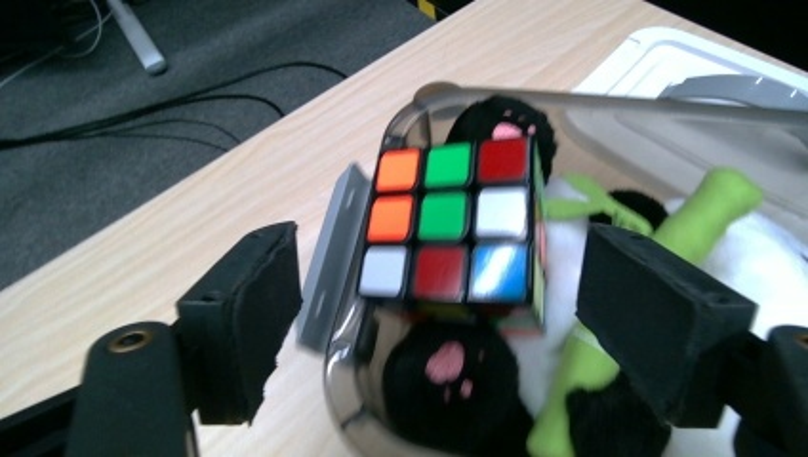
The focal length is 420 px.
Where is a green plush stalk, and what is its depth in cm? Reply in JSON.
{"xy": [702, 219], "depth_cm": 14.2}
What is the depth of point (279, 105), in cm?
131.1
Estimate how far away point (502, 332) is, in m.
0.147
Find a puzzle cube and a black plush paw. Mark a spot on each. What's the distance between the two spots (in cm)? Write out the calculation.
Puzzle cube: pixel (454, 221), depth ≈ 13.8 cm
Black plush paw: pixel (448, 366), depth ≈ 12.9 cm
Gap across the image ≈ 4.6 cm
Depth gap = 13.8 - 12.9 = 0.9 cm
Straight-line distance = √(gap across the image² + depth gap²) = √(4.6² + 0.9²) = 4.7 cm
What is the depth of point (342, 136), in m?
0.362
